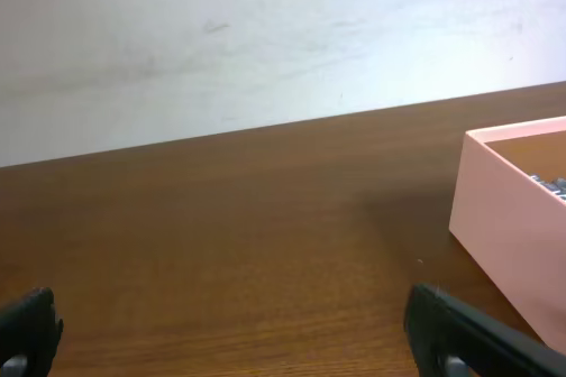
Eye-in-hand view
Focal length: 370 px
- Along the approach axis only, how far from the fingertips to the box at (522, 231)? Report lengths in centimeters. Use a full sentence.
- The approach-axis offset between the TCP and the box is 12.5cm.
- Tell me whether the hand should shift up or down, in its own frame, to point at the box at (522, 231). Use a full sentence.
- In the end effector's frame, the vertical direction toward the box at (522, 231) is down.
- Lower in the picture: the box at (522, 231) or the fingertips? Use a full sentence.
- The fingertips are lower in the picture.
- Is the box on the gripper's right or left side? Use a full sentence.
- From the hand's current position, the box is to the right.
